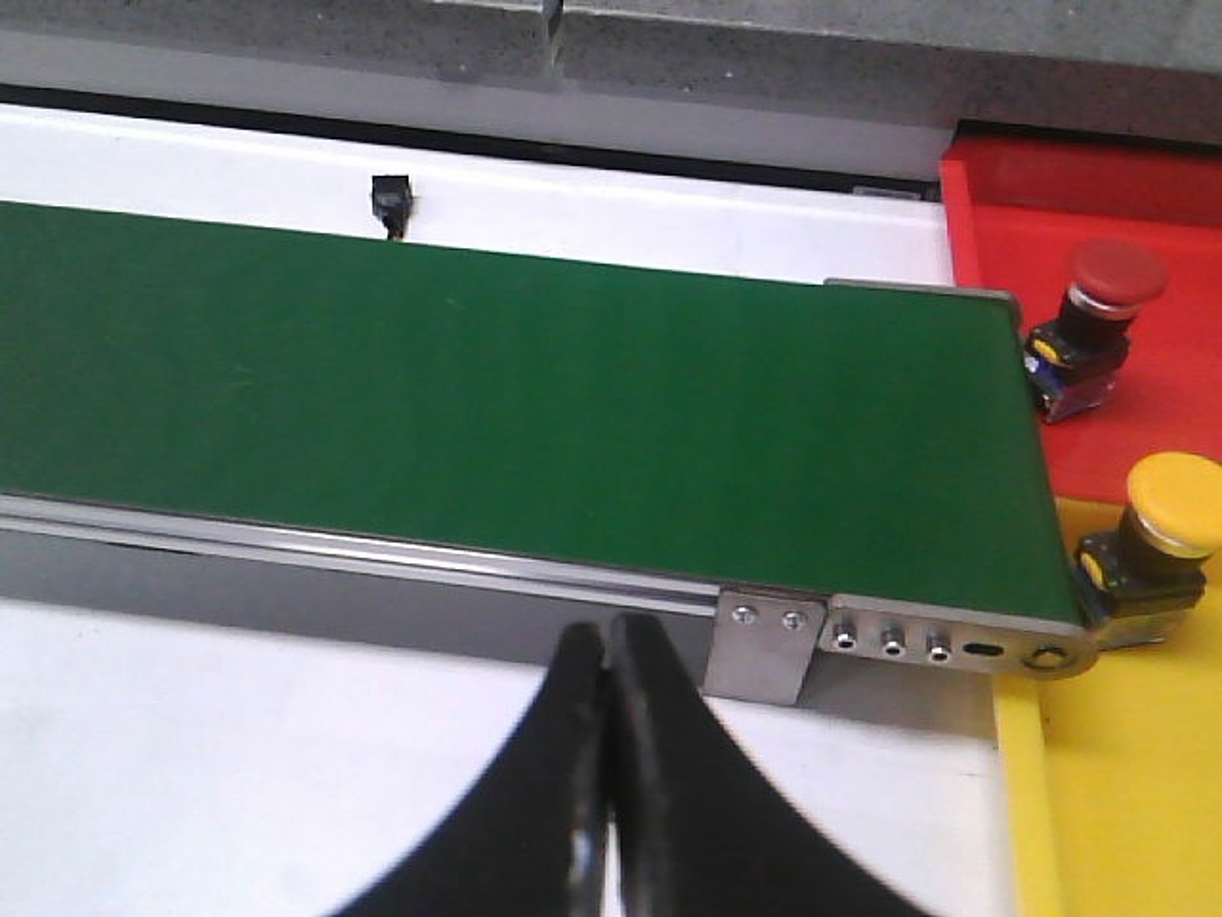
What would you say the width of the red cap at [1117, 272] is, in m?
Somewhere near 0.036 meters.
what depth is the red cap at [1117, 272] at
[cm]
Approximately 37.7 centimeters.
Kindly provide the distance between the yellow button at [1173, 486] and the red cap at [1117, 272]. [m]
It's about 0.109 meters.
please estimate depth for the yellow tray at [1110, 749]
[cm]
It's about 32.6 centimeters away.
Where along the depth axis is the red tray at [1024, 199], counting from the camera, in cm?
52.7 centimeters.
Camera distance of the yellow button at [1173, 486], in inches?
12.1 inches.
